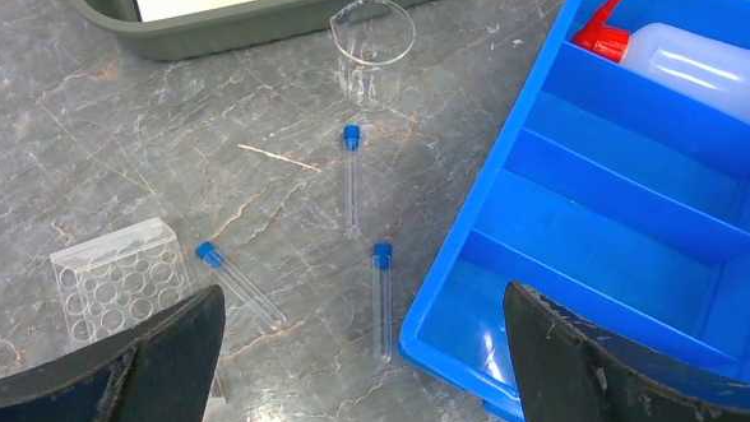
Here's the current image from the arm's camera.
Question: How far do I need to slide sideways to line up with the blue tray near [619, 198] in mm? Return JSON. Count right as positive.
Answer: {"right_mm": 179}

Question: Check: the squeeze bottle near [723, 74] lies to the left of the end effector? Return JSON.
Answer: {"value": false}

Question: The blue tray near [619, 198]: how far in front of the fingers, along the direction the hand points in mm? Return JSON.
Answer: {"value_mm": 163}

